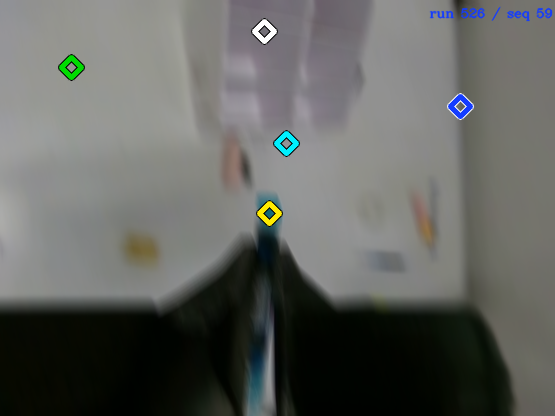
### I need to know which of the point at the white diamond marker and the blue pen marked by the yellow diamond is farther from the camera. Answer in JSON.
{"answer": "point at the white diamond marker"}

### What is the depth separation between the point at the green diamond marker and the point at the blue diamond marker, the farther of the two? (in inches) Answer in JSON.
{"answer_in": 19.3}

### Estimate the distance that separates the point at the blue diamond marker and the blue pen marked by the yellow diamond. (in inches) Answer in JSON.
{"answer_in": 33.9}

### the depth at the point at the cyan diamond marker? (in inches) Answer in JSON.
{"answer_in": 19.4}

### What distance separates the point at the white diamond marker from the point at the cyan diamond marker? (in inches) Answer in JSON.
{"answer_in": 6.6}

